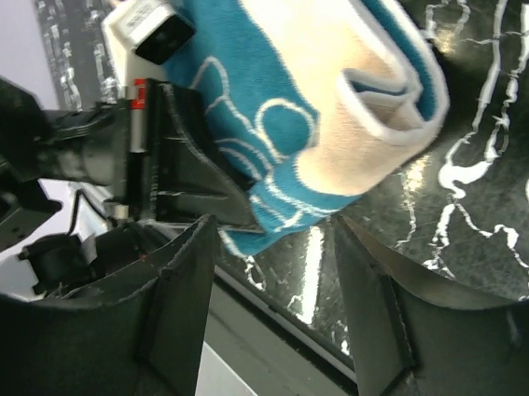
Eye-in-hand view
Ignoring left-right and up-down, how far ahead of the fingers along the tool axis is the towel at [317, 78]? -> 0.09 meters
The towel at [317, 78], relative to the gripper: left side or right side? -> right
